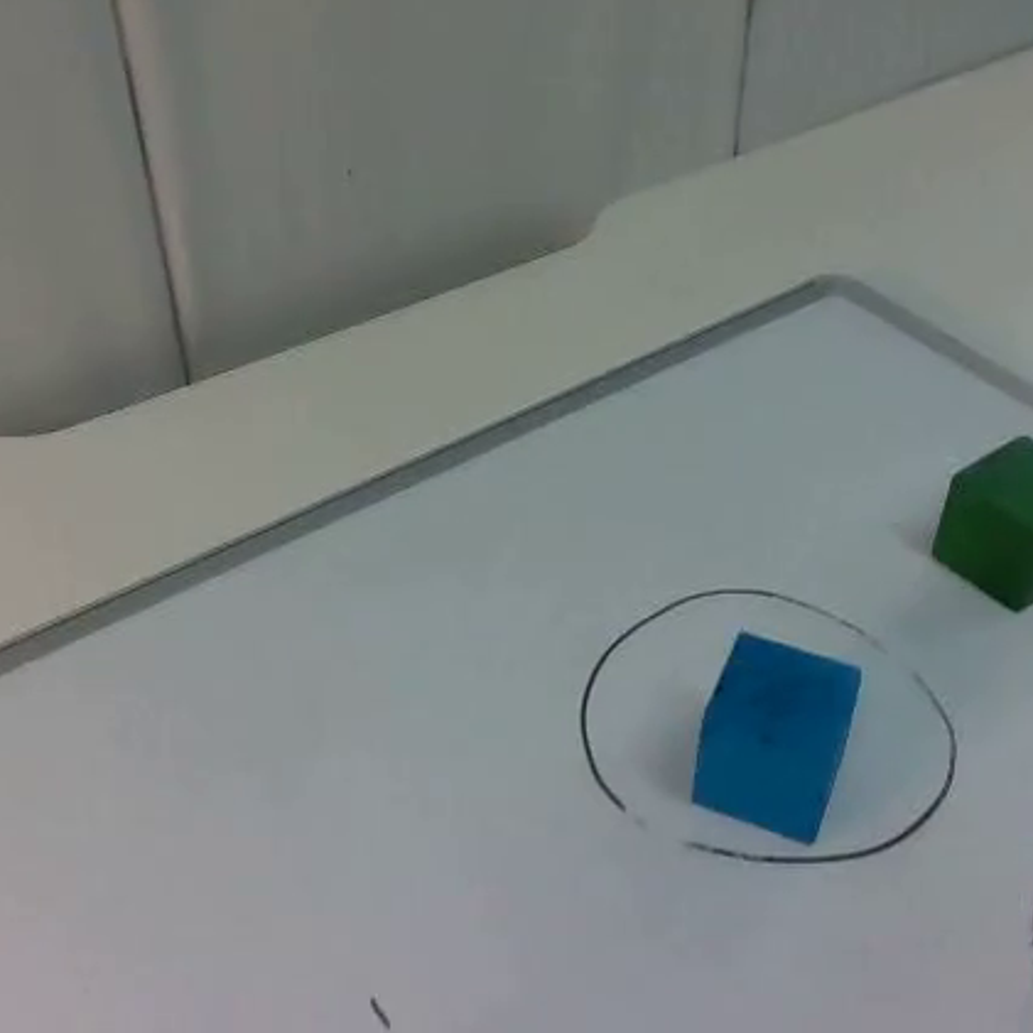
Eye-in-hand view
Any idea how wide the blue cube near 774,734 is? Answer in a sentence.
I'd estimate 51 millimeters.
Of the green cube near 1019,521 and the blue cube near 774,734, which lies nearer to the camera? Answer in a sentence.
It's the blue cube.
How far is it from the blue cube near 774,734 over to the green cube near 1019,521? Tell me briefly.
Roughly 167 millimeters.
